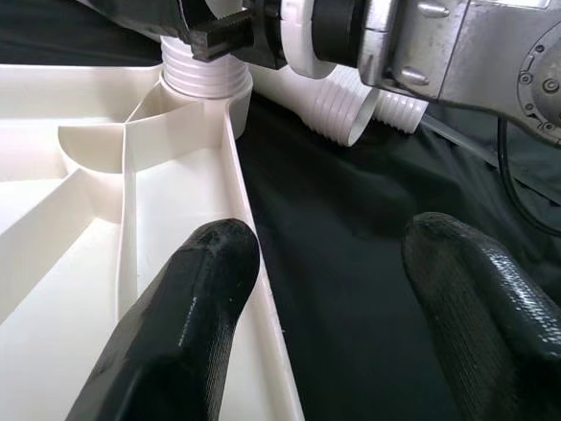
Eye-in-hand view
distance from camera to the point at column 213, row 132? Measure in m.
about 0.258 m
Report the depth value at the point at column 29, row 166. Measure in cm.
about 21.3 cm
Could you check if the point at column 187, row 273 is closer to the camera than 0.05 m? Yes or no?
no
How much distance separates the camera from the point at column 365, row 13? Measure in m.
about 0.139 m
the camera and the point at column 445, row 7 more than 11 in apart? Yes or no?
no
